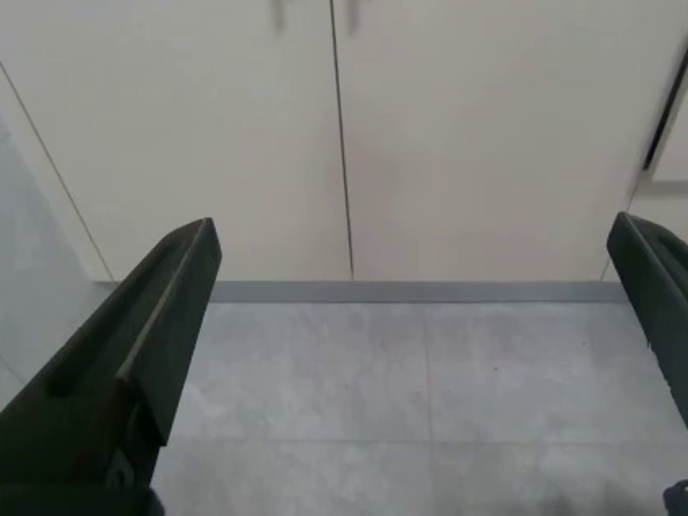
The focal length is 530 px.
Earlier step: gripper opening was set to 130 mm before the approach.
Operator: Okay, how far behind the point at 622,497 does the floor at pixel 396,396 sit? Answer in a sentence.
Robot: Measured from the camera, the floor at pixel 396,396 sits behind the point at 622,497 by 0.151 metres.
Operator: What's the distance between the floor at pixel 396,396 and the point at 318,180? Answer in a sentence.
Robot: The 3D distance between the floor at pixel 396,396 and the point at 318,180 comes to 0.380 metres.
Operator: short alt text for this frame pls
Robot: Gripper facing pale cabinet doors
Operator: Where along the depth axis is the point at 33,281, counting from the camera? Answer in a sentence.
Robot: The point at 33,281 sits 0.799 metres from the camera.
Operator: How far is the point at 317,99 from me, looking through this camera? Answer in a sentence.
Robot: The range from the camera to the point at 317,99 is 0.673 metres.
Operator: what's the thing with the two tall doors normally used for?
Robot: It's normally used for storing things behind closed doors.
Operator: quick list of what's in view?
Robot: Two dark gripper fingers, pale cabinet doors, a grey strip along their base and a grey tiled floor.
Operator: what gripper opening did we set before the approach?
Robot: The gripper opening was set to 130 mm.
